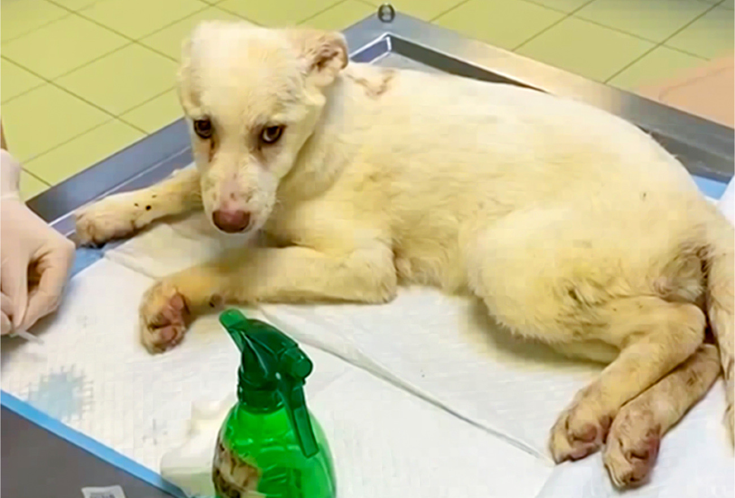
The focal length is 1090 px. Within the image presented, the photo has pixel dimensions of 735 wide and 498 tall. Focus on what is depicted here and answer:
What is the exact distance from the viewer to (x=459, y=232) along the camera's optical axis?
3.86 feet

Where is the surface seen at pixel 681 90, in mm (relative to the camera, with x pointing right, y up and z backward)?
(609, 307, -2107)

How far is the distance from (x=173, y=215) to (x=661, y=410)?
63 cm

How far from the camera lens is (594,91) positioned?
1.52 metres

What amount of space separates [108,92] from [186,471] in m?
1.41

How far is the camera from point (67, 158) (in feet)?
6.60

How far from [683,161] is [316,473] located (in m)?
0.74

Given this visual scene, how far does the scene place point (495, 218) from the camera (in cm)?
115

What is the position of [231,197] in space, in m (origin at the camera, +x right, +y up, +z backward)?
(-0.14, 0.05, -1.08)

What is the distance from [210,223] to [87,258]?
0.15m

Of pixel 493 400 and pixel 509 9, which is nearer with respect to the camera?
pixel 493 400

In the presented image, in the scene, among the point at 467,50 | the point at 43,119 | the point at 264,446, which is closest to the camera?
the point at 264,446

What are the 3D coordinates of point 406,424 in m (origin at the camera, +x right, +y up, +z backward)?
(0.04, -0.17, -1.06)

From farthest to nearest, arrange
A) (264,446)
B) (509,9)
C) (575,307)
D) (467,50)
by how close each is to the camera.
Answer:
(509,9) → (467,50) → (575,307) → (264,446)

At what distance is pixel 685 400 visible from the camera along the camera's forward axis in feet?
3.39

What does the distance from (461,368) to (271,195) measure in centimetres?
27

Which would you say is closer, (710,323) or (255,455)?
(255,455)

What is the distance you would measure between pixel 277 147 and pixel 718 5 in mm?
1745

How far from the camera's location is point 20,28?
2496 mm

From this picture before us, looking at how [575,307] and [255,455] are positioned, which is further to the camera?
[575,307]

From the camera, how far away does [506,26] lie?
2.47m

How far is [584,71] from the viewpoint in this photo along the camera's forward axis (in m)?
2.27

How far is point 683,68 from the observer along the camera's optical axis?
226 cm
